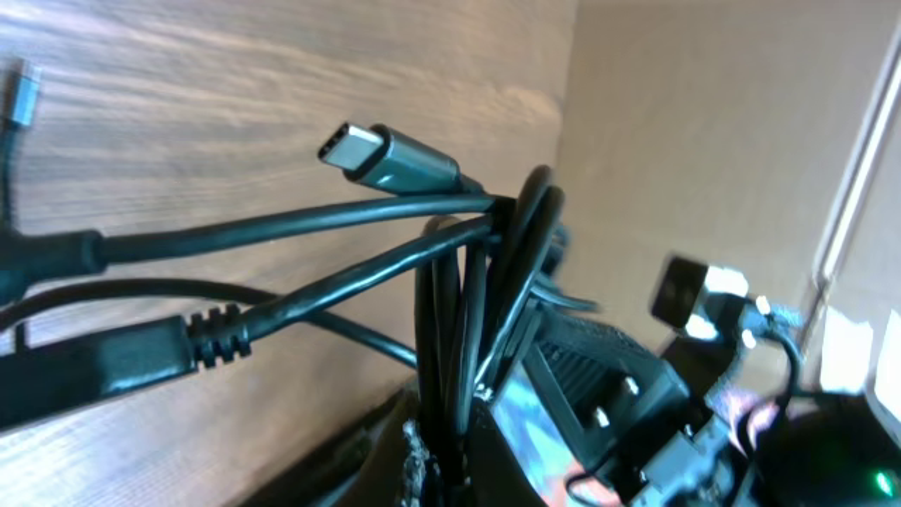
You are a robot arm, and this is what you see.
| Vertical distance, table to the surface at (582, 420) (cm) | 25.6 |
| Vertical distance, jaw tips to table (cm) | 25.4 |
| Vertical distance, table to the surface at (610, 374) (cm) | 26.3 |
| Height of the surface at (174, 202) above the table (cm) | 0.0 |
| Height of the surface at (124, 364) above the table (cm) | 19.7 |
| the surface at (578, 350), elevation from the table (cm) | 24.6 |
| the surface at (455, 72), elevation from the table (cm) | 0.0 |
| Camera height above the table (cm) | 29.4 |
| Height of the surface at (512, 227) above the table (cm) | 25.3 |
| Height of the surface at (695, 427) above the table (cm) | 30.4 |
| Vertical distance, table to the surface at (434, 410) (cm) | 25.5 |
